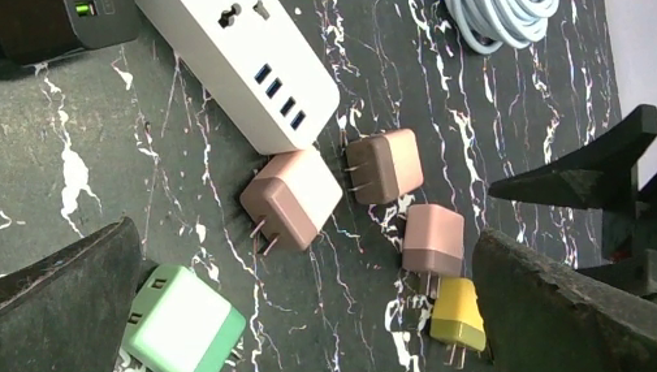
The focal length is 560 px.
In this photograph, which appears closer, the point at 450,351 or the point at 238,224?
the point at 238,224

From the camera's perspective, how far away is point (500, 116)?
0.511 meters

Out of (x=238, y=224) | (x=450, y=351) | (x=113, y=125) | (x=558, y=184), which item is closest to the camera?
(x=113, y=125)

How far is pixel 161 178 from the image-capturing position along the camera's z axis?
0.878 feet

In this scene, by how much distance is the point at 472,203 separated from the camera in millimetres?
470

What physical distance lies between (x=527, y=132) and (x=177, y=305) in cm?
41.4

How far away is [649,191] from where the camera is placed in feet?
1.108

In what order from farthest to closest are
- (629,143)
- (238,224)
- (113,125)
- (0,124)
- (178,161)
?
(629,143) > (238,224) > (178,161) > (113,125) > (0,124)

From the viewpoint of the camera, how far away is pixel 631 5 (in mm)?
753

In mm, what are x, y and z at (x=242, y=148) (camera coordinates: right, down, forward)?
(-46, -20, 302)

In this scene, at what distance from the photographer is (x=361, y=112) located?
37.5 cm

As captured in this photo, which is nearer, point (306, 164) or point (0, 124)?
point (0, 124)

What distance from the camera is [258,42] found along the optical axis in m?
0.275

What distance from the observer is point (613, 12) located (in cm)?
75.0

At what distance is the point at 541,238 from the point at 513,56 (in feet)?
0.588

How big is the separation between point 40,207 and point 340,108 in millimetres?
192

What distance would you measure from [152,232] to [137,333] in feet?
0.166

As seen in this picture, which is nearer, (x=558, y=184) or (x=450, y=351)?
(x=558, y=184)

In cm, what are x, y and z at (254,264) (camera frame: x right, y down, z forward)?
(-4.0, 4.2, 30.5)

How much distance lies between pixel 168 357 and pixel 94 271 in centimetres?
13.2

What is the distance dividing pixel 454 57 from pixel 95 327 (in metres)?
0.399

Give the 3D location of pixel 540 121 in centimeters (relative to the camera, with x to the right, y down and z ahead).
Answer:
(21.3, -6.5, 57.0)

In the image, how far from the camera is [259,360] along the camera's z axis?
30.5 centimetres
